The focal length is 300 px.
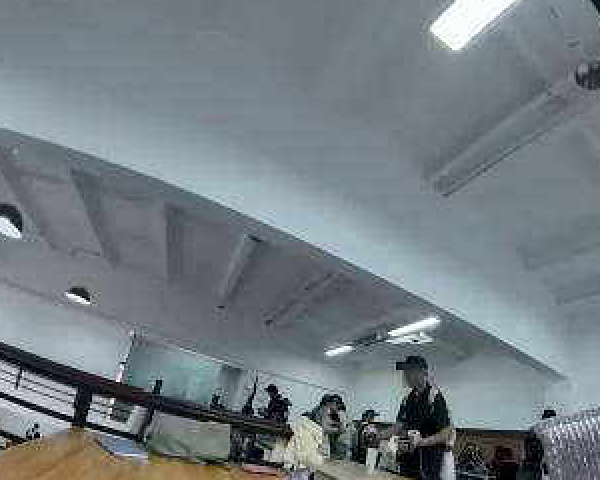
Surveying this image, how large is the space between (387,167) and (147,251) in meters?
4.571

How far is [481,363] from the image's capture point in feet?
13.415

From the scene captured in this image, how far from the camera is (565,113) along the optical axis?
1863mm

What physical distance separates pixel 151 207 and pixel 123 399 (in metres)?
3.745

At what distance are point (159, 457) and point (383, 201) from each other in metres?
2.334

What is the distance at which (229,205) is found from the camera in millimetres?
1910

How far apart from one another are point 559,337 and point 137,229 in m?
6.617

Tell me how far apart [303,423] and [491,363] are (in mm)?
4043

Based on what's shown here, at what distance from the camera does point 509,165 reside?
8.263 feet

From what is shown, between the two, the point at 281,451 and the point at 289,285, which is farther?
the point at 289,285

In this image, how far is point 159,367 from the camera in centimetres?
542.1

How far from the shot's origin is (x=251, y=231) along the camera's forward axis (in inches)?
79.71

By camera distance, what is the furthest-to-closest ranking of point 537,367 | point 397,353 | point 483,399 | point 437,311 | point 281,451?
point 397,353 > point 483,399 > point 537,367 > point 437,311 > point 281,451

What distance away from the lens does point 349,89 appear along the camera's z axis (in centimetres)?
262.0

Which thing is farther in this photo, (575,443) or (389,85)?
(389,85)

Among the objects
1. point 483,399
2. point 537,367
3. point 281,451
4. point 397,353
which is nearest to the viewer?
point 281,451

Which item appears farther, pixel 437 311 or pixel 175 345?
pixel 175 345

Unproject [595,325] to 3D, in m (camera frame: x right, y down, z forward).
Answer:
(4.037, 0.872, 2.878)

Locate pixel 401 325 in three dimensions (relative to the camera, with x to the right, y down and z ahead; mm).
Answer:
(1685, 1374, 4708)

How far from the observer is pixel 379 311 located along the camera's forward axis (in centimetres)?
514.6

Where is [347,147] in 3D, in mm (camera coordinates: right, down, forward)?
(381, -802, 2631)

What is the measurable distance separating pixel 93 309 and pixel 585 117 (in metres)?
7.488

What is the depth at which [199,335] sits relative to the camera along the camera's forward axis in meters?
5.804
